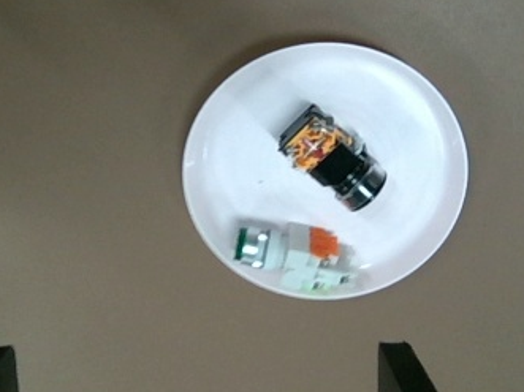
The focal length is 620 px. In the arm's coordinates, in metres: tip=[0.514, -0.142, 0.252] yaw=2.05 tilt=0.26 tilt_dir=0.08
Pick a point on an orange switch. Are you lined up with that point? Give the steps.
Orange switch: at (330, 155)
Going straight down, the gripper lands at: (255, 90)
Offset right in the picture ≈ 0.047 m
Offset up in the picture ≈ -0.033 m
Picture right, in the arm's axes = (cos(yaw), sin(yaw)) = (cos(2.05), sin(2.05)) = (-0.461, 0.887)
Picture up, in the arm's axes = (-sin(yaw), cos(yaw)) = (-0.887, -0.461)
Move = offset right * picture right + offset up * picture up = 0.047 * (-0.461, 0.887) + (-0.033) * (-0.887, -0.461) = (0.008, 0.057) m
New position = tip + move = (0.514, -0.142) + (0.008, 0.057) = (0.522, -0.085) m
Length of the move = sqrt(0.008^2 + 0.057^2) = 0.058 m
Lined up (within 0.02 m)? 0.058 >= 0.02, so no
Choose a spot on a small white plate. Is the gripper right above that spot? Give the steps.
Small white plate: at (409, 130)
Going straight down, the gripper lands at: (255, 90)
Offset right in the picture ≈ 0.099 m
Offset up in the picture ≈ -0.026 m
Picture right, in the arm's axes = (cos(yaw), sin(yaw)) = (cos(2.05), sin(2.05)) = (-0.461, 0.887)
Picture up, in the arm's axes = (-sin(yaw), cos(yaw)) = (-0.887, -0.461)
Move = offset right * picture right + offset up * picture up = 0.099 * (-0.461, 0.887) + (-0.026) * (-0.887, -0.461) = (-0.023, 0.100) m
New position = tip + move = (0.514, -0.142) + (-0.023, 0.100) = (0.491, -0.042) m
Length of the move = sqrt((-0.023)^2 + 0.100^2) = 0.103 m
Lined up (within 0.02 m)? 0.103 >= 0.02, so no
